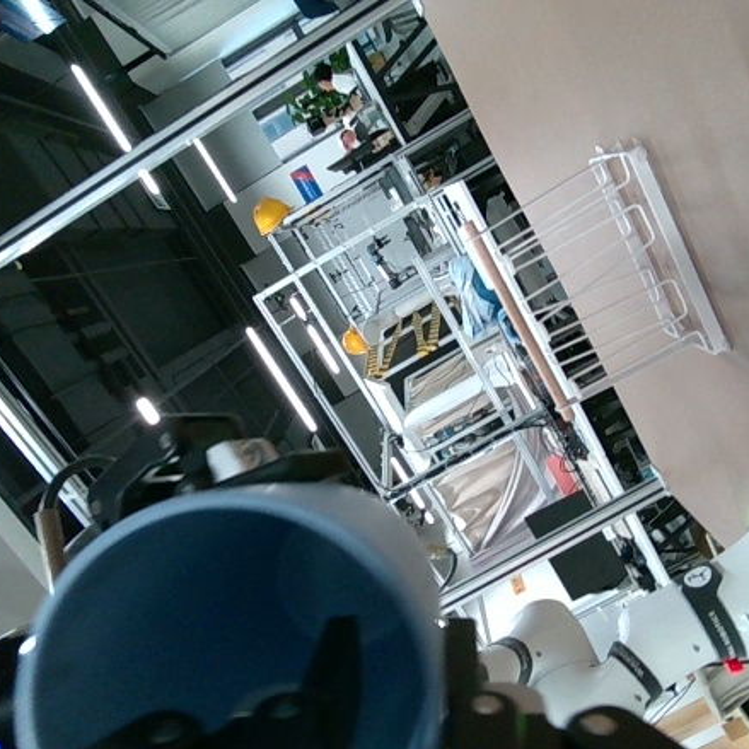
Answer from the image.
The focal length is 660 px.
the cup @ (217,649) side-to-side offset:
Left: 0.052 m
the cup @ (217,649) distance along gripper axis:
0.020 m
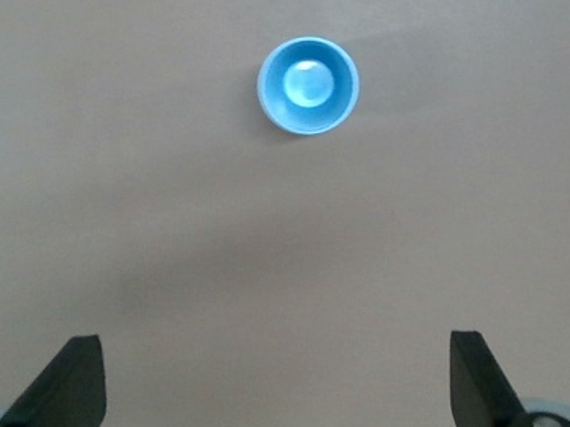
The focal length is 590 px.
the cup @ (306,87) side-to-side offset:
Right: 0.006 m
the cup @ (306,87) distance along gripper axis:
0.421 m
